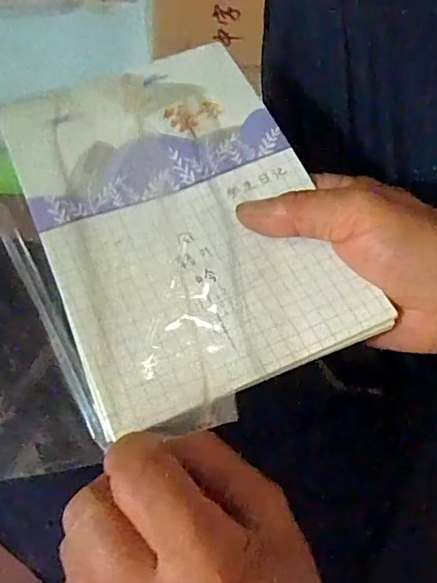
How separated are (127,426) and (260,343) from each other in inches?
2.63

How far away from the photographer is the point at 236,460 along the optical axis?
209 millimetres

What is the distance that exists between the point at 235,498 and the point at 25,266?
0.140m

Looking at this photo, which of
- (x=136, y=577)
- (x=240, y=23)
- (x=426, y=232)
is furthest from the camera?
(x=240, y=23)

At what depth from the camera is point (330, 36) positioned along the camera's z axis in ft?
1.203

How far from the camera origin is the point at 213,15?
56.6 cm

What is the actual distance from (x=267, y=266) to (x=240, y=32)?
403 mm

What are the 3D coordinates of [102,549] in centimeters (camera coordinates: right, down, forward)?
(-3.6, 8.1, 17.2)

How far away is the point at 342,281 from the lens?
0.256 meters

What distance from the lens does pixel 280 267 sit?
0.260 meters

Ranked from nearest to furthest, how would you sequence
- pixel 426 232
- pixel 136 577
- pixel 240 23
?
pixel 136 577 → pixel 426 232 → pixel 240 23

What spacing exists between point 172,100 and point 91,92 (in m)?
0.046

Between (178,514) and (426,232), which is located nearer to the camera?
(178,514)

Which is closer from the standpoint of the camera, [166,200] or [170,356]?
[170,356]

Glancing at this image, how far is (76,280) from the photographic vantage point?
25.0 centimetres

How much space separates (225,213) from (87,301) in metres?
0.082

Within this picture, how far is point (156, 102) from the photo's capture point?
29.7 cm

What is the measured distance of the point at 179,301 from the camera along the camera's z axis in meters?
0.249

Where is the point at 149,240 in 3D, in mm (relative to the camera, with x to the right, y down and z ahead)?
(-34, -25, 264)

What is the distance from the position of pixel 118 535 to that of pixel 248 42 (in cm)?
52.3

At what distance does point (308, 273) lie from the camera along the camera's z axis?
0.848 feet

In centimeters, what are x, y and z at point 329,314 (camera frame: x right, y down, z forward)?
(5.1, 1.1, 24.8)

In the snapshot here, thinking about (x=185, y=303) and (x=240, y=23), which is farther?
(x=240, y=23)
